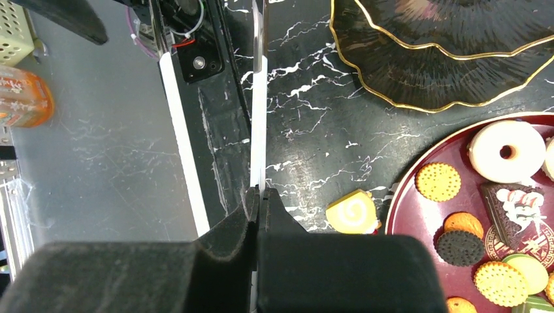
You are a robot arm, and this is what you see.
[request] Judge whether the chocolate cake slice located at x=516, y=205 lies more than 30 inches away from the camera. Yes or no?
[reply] no
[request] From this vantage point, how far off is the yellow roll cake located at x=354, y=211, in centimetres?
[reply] 34.8
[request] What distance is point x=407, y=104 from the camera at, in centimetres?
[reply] 33.7
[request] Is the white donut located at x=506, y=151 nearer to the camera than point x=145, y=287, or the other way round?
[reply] point x=145, y=287
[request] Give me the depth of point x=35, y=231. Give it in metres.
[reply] 0.560
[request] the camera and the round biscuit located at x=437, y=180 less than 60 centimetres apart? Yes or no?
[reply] yes
